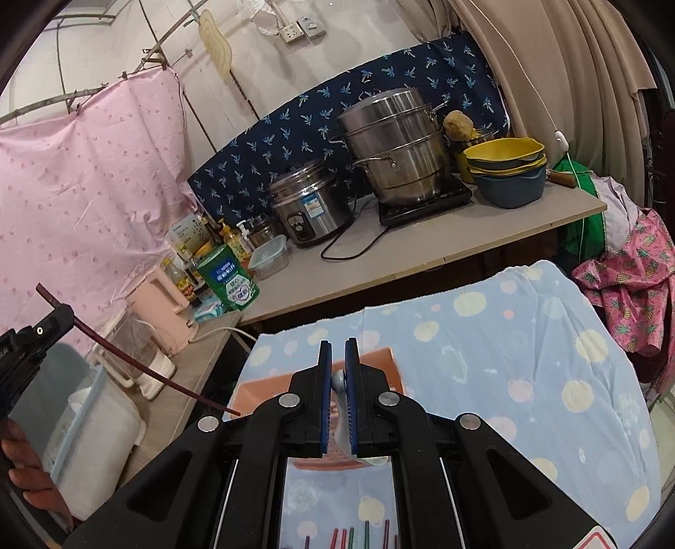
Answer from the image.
what depth is the blue dotted cloth located at (506, 338) at
Measure in metres. No need to be exact. Answer in a sentence. Answer: Measured from the camera, the blue dotted cloth located at (506, 338) is 0.33 m away.
Guess how far point (396, 157) is from the lens. Measure in metres. No need to be exact. Answer in a sentence. Answer: The range from the camera to point (396, 157) is 0.61 m.
Note to self: check how much farther point (245, 156) is from the camera than point (202, 321). Measure in metres. No need to be exact. Answer in a sentence. Answer: Compared with point (202, 321), point (245, 156) is farther from the lens by 0.23 m.
am i right that point (548, 337) is further from camera than point (165, 410) Answer: no
Distance, the blue dotted cloth located at (506, 338) to point (396, 157)? Measure in metres. No need to be exact. Answer in a sentence. Answer: The distance separating the blue dotted cloth located at (506, 338) and point (396, 157) is roughly 0.50 m.
